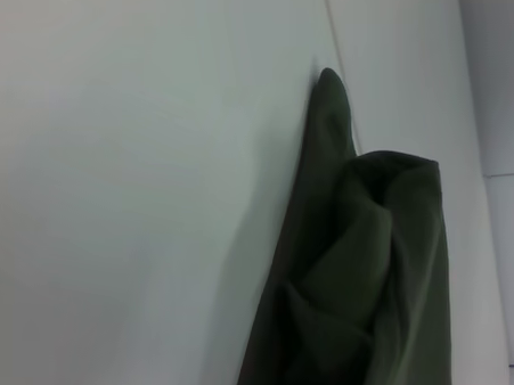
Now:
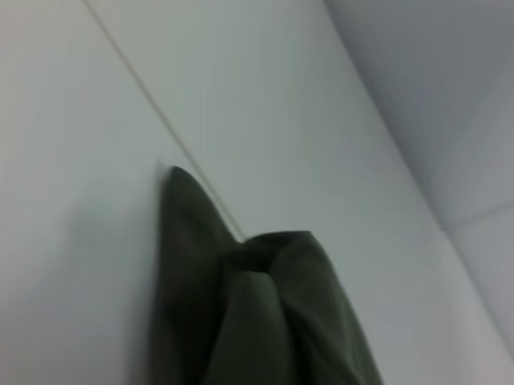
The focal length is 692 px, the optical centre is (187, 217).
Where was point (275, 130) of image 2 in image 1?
[394, 48]
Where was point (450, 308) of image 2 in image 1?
[473, 253]
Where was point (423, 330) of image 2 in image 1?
[452, 266]
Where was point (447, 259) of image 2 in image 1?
[480, 208]
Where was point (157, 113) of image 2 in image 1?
[326, 10]
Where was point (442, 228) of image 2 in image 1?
[482, 178]
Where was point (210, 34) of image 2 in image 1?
out of view
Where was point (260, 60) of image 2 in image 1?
out of view
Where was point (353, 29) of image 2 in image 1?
out of view
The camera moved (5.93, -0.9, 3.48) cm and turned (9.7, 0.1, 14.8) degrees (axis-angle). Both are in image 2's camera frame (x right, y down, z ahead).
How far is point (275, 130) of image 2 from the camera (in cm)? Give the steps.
Match in image 1: (394, 48)
Lens distortion: small
Corrected for the turn = (394, 48) rotated by (-9.7, -0.1, -14.8) degrees = (352, 122)
Shift in x = 352 − 275 = 77 px
Pixels from centre = 352 − 187 = 165 px
Depth = (focal length × move right − pixels from centre × move ahead) ÷ shift = (692 × 5.93 − 165 × 3.48) ÷ 77 = (4103.56 − 574.2) ÷ 77 = 3529.36 ÷ 77 = 45.8 cm
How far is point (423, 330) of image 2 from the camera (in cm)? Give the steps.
Match in image 1: (452, 266)
Lens distortion: small
Corrected for the turn = (452, 266) rotated by (-9.7, -0.1, -14.8) degrees = (474, 313)
Shift in x = 474 − 423 = 51 px
Pixels from centre = 474 − 187 = 287 px
Depth = (focal length × move right − pixels from centre × move ahead) ÷ shift = (692 × 5.93 − 287 × 3.48) ÷ 51 = (4103.56 − 998.76) ÷ 51 = 3104.8 ÷ 51 = 60.9 cm
